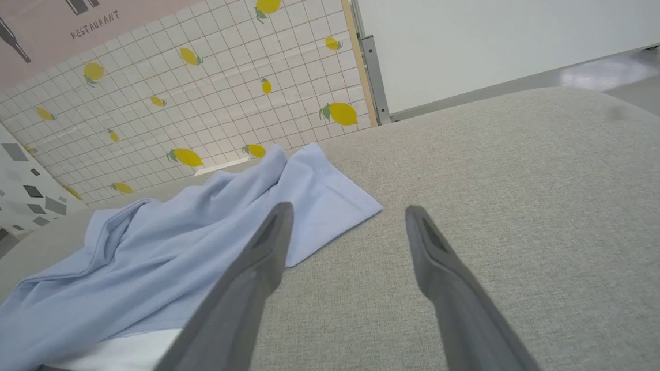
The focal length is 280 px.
Question: Estimate depth: the spot at pixel x=53, y=8. Use cm. A rough figure will do. Digits only.
Answer: 76

Question: Could you check which is nearer to the camera, the garment located at x=172, y=255 or the white panel located at x=517, y=30?
Answer: garment

Question: Which lies at the greater depth: the spot at pixel x=353, y=140 or the spot at pixel x=376, y=172?
Answer: spot at pixel x=353, y=140

Question: depth of the spot at pixel x=204, y=320
Use cm. A rough figure will do. Digits only.
Answer: 6

